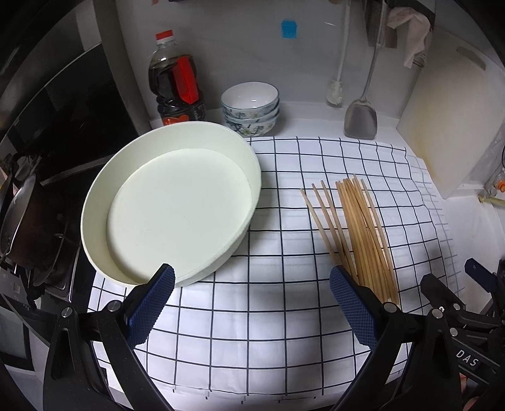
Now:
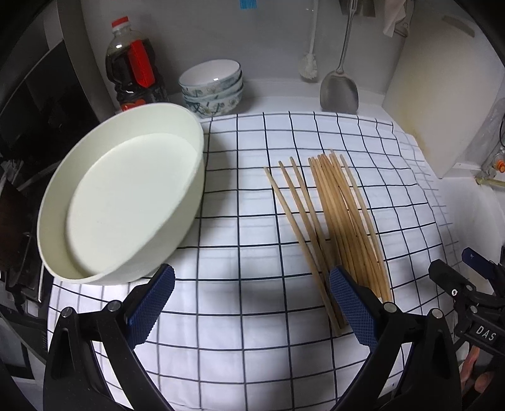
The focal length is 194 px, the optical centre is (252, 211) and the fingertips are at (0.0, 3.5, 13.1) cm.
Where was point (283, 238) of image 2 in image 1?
[317, 250]
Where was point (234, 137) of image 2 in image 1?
[273, 159]
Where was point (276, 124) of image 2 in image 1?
[308, 149]
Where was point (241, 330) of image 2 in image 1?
[285, 324]
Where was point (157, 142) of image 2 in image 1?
[201, 157]
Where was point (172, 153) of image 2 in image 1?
[218, 170]
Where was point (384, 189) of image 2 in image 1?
[396, 210]
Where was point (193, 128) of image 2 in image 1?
[241, 149]
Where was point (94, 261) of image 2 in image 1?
[143, 266]
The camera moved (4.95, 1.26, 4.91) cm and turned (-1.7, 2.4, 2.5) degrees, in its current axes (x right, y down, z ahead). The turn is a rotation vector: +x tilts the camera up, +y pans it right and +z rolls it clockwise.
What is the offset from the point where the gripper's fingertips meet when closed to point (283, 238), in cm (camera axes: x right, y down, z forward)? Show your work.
Match in image 1: (317, 250)
Lens distortion: too large to triangulate
Estimated depth ≈ 22.6 cm
Right of the camera = (x - centre x) · depth / focal length = (283 - 252) · 22.6 / 194 = 3.6 cm
Down from the camera = (y - centre y) · depth / focal length = (238 - 211) · 22.6 / 194 = 3.1 cm
Offset = (right, down, depth) - fingertips = (3.6, 3.1, 22.6) - (0.0, 3.5, 13.1) = (3.6, -0.4, 9.5) cm
Is that point where the fingertips would close? no
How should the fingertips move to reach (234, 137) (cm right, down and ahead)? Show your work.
Match in image 1: (273, 159)
Lens distortion: small
Corrected for the turn = (273, 159) rotated by (1.7, -2.4, -2.5) degrees = (263, 152)
Disparity in x = 263 - 234 = 29 px
Pixels from centre = 263 - 252 = 11 px
Depth = (focal length · move right - pixels from centre · move ahead) / disparity = (194 · 4.95 - 11 · 4.91) / 29 = (960.3 - 54.01) / 29 = 906.29 / 29 = 31.3 cm
Right of the camera ≈ -3.1 cm
Down from the camera ≈ -12.6 cm
Offset = (right, down, depth) - fingertips = (-3.1, -12.6, 31.3) - (0.0, 3.5, 13.1) = (-3.1, -16.1, 18.2) cm
Is that point where the fingertips would close? no
